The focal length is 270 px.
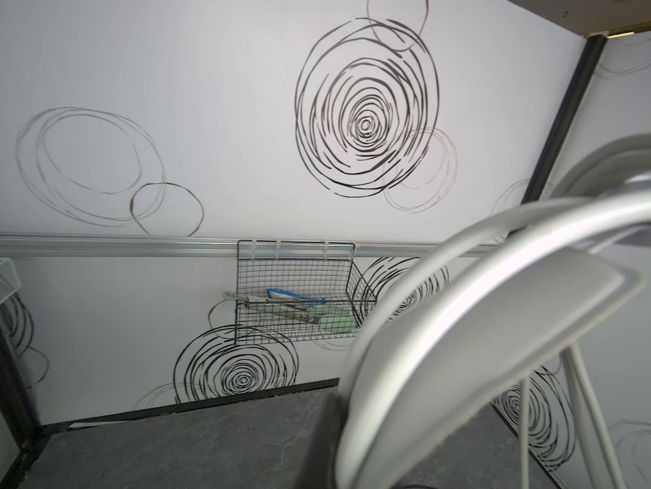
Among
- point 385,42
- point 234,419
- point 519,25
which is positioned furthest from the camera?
point 234,419

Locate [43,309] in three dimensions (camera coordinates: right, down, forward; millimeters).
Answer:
(-558, 120, 587)

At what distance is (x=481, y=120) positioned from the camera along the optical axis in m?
0.625

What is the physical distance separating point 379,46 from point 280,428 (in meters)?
0.823

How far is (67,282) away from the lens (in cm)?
57.5

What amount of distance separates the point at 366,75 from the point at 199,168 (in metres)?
0.362

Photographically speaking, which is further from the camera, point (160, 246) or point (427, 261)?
point (160, 246)

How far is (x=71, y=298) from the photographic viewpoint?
59.2 centimetres

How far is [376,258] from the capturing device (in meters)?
0.723

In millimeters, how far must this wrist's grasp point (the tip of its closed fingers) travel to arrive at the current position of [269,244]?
514

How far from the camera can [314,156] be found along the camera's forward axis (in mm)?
574

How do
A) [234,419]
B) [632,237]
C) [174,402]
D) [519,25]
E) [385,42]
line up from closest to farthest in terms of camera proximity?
1. [632,237]
2. [385,42]
3. [519,25]
4. [234,419]
5. [174,402]

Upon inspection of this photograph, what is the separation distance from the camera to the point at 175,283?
62.6 cm

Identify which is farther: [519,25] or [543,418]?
[543,418]

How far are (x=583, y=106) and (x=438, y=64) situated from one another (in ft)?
1.398

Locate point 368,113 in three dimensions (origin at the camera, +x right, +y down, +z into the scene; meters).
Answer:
(0.091, -0.252, 0.561)

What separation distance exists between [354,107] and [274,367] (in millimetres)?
660

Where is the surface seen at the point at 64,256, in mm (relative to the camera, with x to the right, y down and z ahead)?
(-489, 22, 555)

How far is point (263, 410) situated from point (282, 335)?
7.03 inches

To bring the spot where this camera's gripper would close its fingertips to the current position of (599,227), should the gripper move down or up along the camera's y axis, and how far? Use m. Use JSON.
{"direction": "up", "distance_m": 0.055}

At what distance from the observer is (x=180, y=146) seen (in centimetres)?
51.7

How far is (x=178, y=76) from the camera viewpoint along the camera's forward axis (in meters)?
0.474

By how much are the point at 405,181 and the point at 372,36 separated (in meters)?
0.281

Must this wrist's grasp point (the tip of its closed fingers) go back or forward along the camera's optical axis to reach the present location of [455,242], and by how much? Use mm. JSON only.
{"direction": "back", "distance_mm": 29}

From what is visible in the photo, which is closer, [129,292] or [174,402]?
[129,292]

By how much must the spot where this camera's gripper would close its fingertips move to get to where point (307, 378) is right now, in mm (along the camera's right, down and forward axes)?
(-58, 327, 734)

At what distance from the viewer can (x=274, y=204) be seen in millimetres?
594
